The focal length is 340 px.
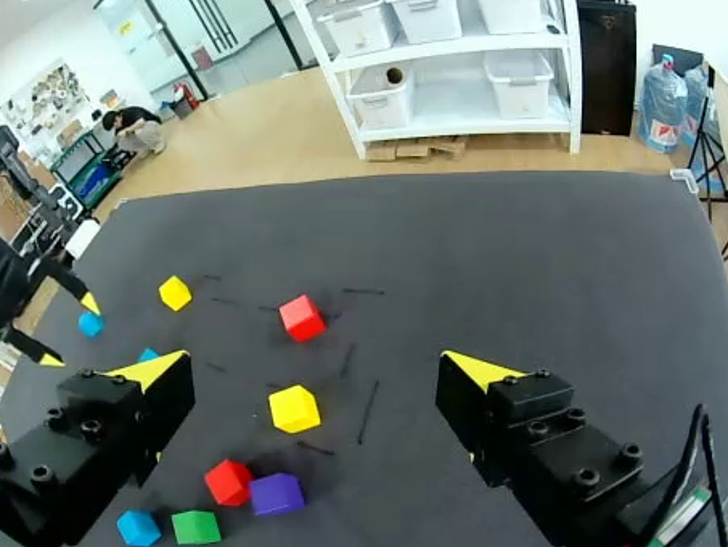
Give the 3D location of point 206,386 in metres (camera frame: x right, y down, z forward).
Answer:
(-0.168, 0.129, 0.330)

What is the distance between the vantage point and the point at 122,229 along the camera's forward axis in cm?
64.3

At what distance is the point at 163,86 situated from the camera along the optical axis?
12.050ft

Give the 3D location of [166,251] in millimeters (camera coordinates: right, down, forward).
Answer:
(-338, -31, 514)

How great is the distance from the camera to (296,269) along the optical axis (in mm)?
396

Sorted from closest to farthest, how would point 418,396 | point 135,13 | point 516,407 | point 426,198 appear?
1. point 516,407
2. point 418,396
3. point 426,198
4. point 135,13

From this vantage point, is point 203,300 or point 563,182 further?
point 203,300

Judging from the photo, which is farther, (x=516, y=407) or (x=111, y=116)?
(x=111, y=116)

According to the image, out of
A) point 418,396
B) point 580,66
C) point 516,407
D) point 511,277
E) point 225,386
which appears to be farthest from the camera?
point 580,66

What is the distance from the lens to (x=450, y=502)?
206 mm

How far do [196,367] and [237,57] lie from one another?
4.109 m

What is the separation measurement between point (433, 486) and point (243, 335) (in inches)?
9.95

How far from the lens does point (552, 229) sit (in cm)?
31.6

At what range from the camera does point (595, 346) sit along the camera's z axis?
0.236 metres

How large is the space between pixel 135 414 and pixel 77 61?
17.392 feet

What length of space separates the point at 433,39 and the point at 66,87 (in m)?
4.655

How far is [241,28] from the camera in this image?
285.9 centimetres

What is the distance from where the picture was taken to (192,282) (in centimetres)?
44.3

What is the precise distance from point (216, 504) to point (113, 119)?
13.823 ft

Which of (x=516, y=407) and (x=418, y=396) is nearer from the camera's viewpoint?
(x=516, y=407)

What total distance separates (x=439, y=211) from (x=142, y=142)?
3923 millimetres

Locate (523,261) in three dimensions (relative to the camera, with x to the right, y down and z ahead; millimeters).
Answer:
(156, -9, 308)

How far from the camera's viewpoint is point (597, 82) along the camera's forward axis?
1098mm
